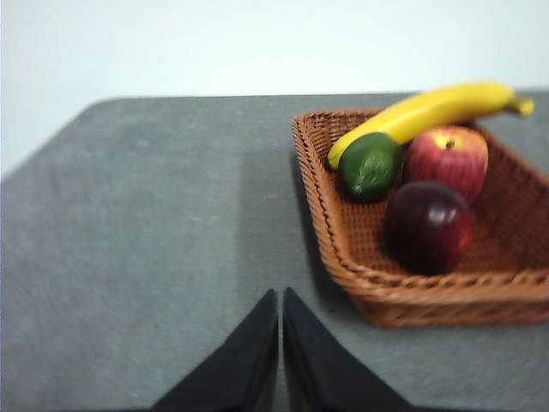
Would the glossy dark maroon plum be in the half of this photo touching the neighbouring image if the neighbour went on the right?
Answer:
yes
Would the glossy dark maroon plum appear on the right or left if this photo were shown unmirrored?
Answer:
right
